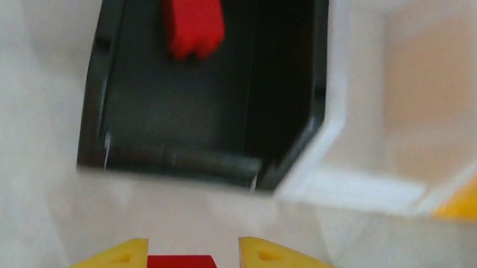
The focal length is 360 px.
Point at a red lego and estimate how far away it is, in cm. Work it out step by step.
Pixel: (191, 1)
Edges: (163, 19), (221, 13)
Span in pixels = √((221 - 163)² + (19 - 13)²) = 58 px
Real span ≈ 3.8 cm
Distance from the camera = focal length × real span / span in pixels = 360 × 3.8 / 58 = 23.6 cm
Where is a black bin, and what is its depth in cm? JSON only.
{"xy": [231, 118], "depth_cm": 25.3}
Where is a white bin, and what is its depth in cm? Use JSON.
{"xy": [401, 141], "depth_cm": 27.2}
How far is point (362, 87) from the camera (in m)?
0.289
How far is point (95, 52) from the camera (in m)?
0.158
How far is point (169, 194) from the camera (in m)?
0.236
